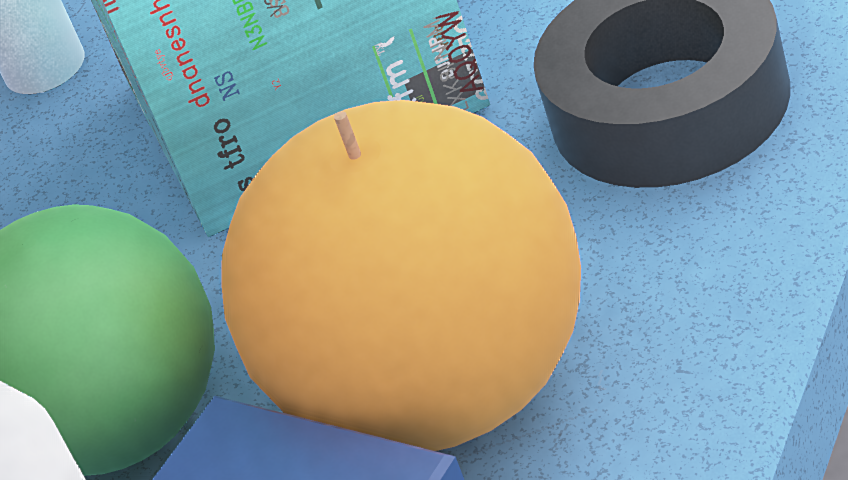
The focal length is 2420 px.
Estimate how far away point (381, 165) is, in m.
0.462
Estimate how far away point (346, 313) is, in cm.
45.4
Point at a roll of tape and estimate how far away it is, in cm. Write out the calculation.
Location: (670, 116)
Opposite edges: (540, 94), (790, 94)
Size in the image = 790 - 540 = 250 px
Physical size ~ 5.6 cm
Distance from the camera = focal length * physical size / size in the image = 2420 * 5.6 / 250 = 54.2 cm
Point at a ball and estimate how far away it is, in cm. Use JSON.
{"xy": [103, 331], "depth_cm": 48.1}
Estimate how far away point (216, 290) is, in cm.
55.2
